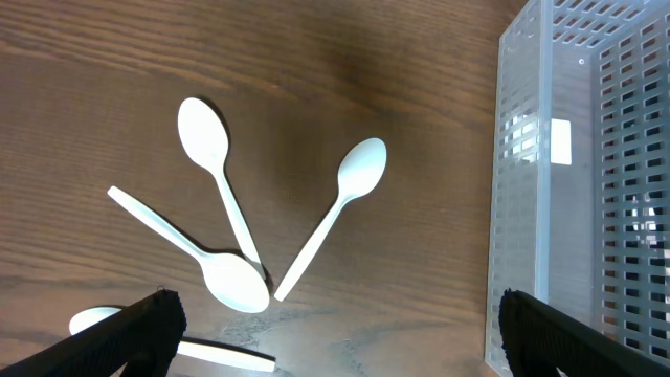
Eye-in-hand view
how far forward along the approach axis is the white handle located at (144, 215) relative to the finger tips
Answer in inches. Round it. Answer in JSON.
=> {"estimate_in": 7}
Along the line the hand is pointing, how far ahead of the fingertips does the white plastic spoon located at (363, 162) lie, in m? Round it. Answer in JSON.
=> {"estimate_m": 0.22}
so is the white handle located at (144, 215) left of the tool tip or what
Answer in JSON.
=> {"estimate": true}
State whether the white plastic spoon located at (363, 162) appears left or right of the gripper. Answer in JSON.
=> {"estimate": "right"}
